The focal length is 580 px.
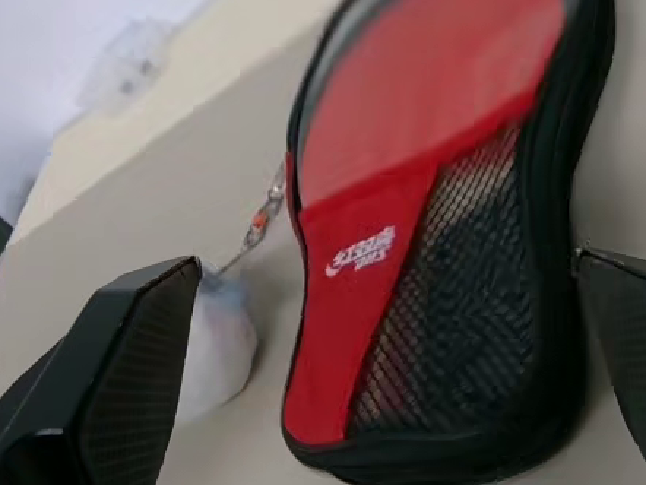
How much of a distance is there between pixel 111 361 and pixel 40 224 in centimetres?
65.1

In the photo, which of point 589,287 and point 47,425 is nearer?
point 47,425

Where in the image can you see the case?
(450,206)

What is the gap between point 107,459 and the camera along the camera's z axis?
0.218 ft

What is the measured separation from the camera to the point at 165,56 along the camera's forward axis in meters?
0.61

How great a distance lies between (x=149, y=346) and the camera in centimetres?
8.0

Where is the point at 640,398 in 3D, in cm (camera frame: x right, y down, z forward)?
(4.7, 2.3, 8.5)

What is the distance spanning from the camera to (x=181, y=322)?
96 mm

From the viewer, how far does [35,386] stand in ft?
0.21

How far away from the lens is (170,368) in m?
0.09

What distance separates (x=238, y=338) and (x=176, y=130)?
0.29 meters

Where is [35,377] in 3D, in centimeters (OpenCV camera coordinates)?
(-3.2, 1.5, 6.5)

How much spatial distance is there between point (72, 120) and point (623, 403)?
2.677 ft

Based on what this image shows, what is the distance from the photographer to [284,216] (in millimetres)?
320

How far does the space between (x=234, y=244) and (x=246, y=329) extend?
0.09m

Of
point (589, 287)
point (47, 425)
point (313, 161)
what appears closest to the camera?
point (47, 425)

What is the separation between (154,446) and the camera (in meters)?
0.08
